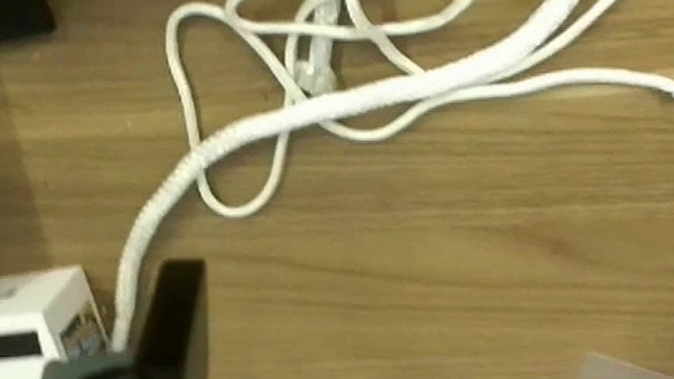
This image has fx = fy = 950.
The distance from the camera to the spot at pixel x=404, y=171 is 55.3 cm.
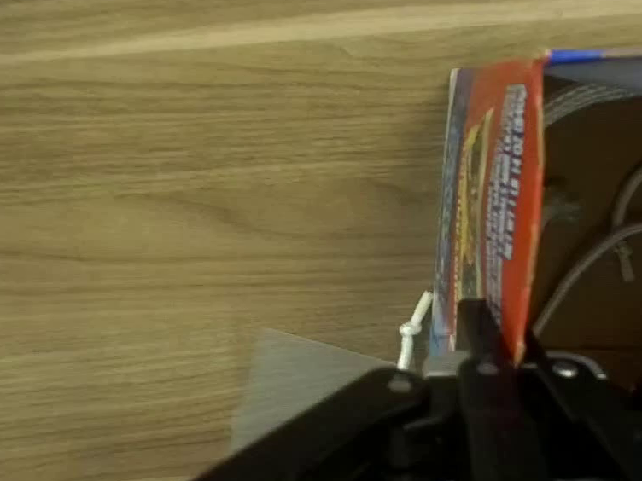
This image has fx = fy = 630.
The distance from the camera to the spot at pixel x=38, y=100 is 35.1 cm.
